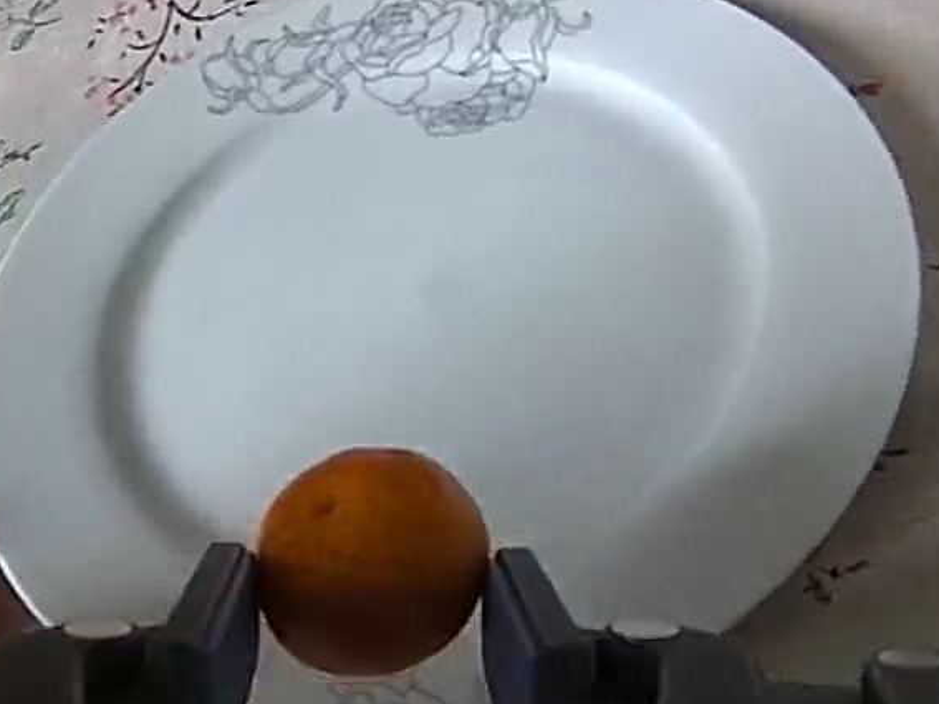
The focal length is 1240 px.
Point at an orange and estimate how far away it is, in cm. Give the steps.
Position in the image: (371, 555)
Opposite edges: (354, 449), (391, 675)
Size in the image = √((391 − 354)² + (675 − 449)²) = 229 px
Physical size ≈ 2.7 cm
Depth = focal length × physical size ÷ size in the image = 1240 × 2.7 ÷ 229 = 14.6 cm
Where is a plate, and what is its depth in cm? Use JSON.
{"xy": [678, 232], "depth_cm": 25.7}
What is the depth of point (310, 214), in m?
0.29
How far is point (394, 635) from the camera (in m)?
0.14
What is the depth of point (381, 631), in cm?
13.6
